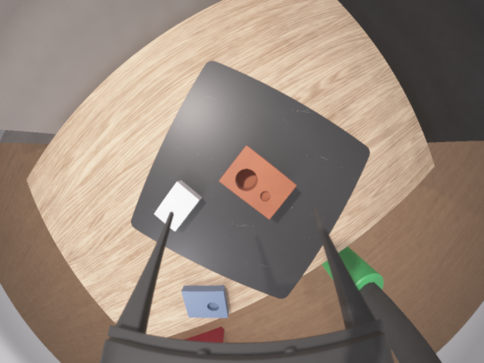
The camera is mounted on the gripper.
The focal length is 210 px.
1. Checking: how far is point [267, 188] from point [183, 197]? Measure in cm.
13.0
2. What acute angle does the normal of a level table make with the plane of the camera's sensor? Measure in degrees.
84
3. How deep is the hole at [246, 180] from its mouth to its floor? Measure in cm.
3.3
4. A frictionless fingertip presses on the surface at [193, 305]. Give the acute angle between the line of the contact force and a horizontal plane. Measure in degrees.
90
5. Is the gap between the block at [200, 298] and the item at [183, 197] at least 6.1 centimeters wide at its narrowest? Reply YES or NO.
YES
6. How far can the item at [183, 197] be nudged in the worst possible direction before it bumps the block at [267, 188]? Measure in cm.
4.6
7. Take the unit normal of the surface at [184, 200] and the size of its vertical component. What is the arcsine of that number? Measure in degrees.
90
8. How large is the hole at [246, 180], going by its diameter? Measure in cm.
3.1
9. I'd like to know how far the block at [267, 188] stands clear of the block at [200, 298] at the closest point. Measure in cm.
16.3
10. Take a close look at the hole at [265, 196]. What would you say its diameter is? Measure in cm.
1.5
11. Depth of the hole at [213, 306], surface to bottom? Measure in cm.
0.9
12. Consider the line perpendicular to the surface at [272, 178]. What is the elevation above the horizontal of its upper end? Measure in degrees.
90
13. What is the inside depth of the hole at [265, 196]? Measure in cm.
0.8
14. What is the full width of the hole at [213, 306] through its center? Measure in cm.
2.2
